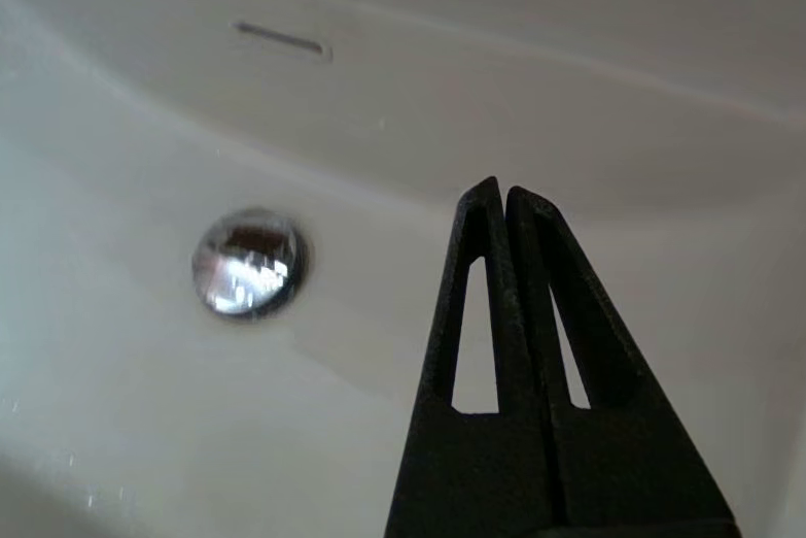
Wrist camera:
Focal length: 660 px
To slip past the drain plug without contact, should the gripper travel along the right or left part of the frame?
Answer:
Right.
I want a half-size crop that includes the drain plug. Which half do I discard, right or left?
Answer:
Right.
